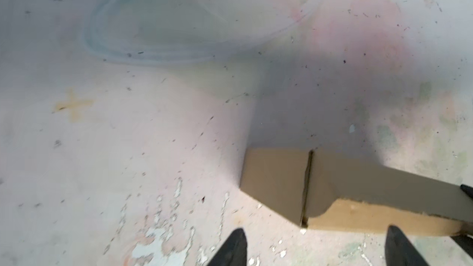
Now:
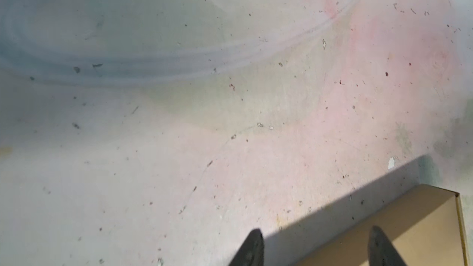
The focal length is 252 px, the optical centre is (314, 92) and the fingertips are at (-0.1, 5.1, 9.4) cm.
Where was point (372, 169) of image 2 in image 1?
[335, 132]
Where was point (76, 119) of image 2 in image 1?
[129, 85]
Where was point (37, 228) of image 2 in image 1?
[106, 149]
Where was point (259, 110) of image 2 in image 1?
[245, 84]
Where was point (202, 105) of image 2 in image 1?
[205, 79]
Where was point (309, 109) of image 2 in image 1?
[282, 85]
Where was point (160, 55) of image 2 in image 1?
[178, 46]
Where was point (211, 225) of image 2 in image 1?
[213, 160]
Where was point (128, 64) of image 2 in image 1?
[158, 52]
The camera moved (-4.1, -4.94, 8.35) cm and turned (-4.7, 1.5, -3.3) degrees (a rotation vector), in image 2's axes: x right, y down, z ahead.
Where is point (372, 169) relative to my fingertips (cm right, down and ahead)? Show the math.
Same point in image 1: (335, 132)
Lens distortion: small
Corrected for the turn = (335, 132) rotated by (4.7, -1.5, 3.3) degrees = (326, 112)
Disparity in y = 112 − 169 = -57 px
Pixels from centre = 112 − 92 = 20 px
Depth = (focal length × move down − pixels from centre × move ahead) / disparity = (252 × (-4.94) − 20 × 8.35) / (-57) = (-1244.88 − 167) / (-57) = -1411.88 / (-57) = 24.8 cm
Right of the camera ≈ 5.7 cm
Down from the camera ≈ 7.1 cm
Offset = (right, down, depth) − fingertips = (5.7, 7.1, 24.8) − (-0.1, 5.1, 9.4) = (5.8, 2.0, 15.4) cm
Between the fingers? no
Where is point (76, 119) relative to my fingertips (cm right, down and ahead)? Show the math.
Same point in image 1: (129, 85)
Lens distortion: small
Corrected for the turn = (129, 85) rotated by (4.7, -1.5, 3.3) degrees = (119, 53)
Disparity in y = 53 − 119 = -66 px
Pixels from centre = 53 − 92 = -39 px
Depth = (focal length × move down − pixels from centre × move ahead) / disparity = (252 × (-4.94) − (-39) × 8.35) / (-66) = (-1244.88 − (-325.65)) / (-66) = -919.23 / (-66) = 13.9 cm
Right of the camera ≈ -13.1 cm
Down from the camera ≈ 1.3 cm
Offset = (right, down, depth) − fingertips = (-13.1, 1.3, 13.9) − (-0.1, 5.1, 9.4) = (-13.0, -3.8, 4.5) cm
Between the fingers? no
